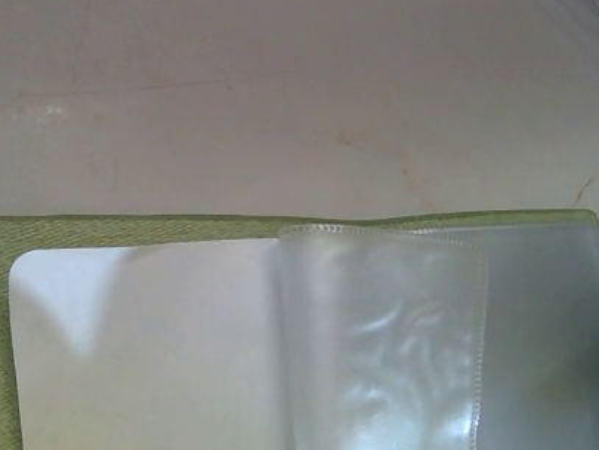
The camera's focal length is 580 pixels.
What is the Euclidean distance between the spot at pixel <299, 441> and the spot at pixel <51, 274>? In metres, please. The distance of the spot at pixel <299, 441> from the spot at pixel <51, 274> is about 0.055 m.
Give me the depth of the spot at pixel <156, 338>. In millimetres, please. Along the camera's viewing axis, the spot at pixel <156, 338> is 102 mm out.
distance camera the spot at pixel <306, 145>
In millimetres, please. Seen from the camera, the spot at pixel <306, 145> lies at a depth of 132 mm.
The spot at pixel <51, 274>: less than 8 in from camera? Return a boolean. true
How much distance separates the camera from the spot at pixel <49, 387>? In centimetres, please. The spot at pixel <49, 387> has a depth from the camera of 9.0 cm.
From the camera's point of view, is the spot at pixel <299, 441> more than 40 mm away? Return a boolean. true
